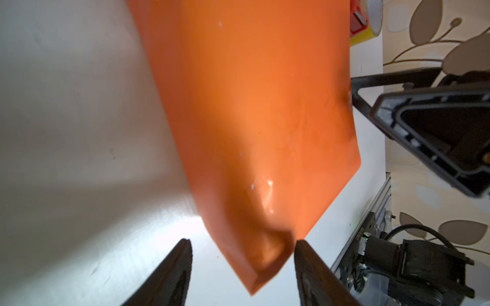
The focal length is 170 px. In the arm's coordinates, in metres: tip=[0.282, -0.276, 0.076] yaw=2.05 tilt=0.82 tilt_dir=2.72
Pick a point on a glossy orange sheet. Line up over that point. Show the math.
Glossy orange sheet: at (249, 63)
Going straight down, the gripper lands at: (192, 218)
Error right in the image: about -0.012 m, ignoring height (the point only appears right of the landing spot because of the viewpoint)
Error up in the image: about 0.086 m
Image right, in the arm's axes = (cos(yaw), sin(yaw)) = (cos(2.05), sin(2.05)) = (-0.461, 0.887)
Image up, in the arm's axes = (-sin(yaw), cos(yaw)) = (-0.887, -0.461)
Move = error right * image right + error up * image up = -0.012 * (-0.461, 0.887) + 0.086 * (-0.887, -0.461) = (-0.071, -0.050) m
New position = tip + move = (0.282, -0.276) + (-0.071, -0.050) = (0.211, -0.326) m
Length of the move = sqrt((-0.071)^2 + (-0.050)^2) = 0.087 m
Lined up to begin with (within 0.02 m)? 0.087 >= 0.02, so no
